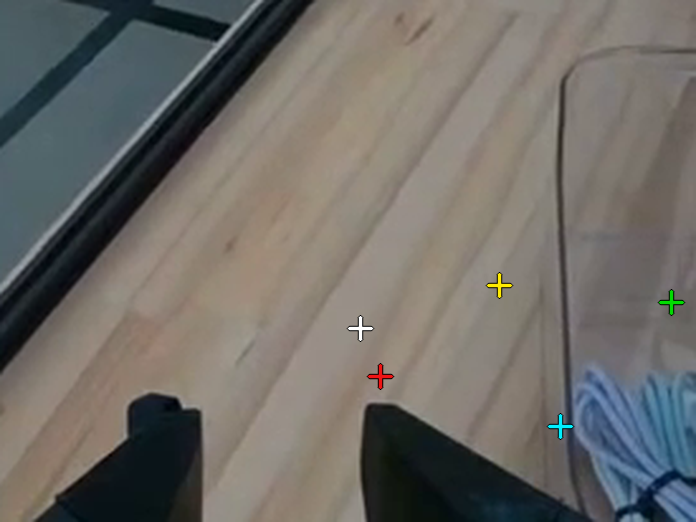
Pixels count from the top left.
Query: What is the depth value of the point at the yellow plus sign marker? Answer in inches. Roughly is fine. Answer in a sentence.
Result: It's roughly 17 in from the lens.
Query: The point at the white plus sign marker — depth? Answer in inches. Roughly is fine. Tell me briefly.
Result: Depth: 17 in.
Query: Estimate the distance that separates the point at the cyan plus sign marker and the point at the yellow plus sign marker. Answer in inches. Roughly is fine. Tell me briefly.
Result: Estimated: 3 in.
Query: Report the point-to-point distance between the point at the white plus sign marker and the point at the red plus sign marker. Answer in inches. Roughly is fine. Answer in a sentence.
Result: I get 1 in.
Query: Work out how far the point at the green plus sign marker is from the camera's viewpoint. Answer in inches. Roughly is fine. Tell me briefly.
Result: Depth: 17 in.
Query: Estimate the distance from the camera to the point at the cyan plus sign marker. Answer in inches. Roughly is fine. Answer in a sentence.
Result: It's about 15 in away.
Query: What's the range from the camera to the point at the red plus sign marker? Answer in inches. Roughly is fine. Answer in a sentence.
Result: I'd estimate 16 in.
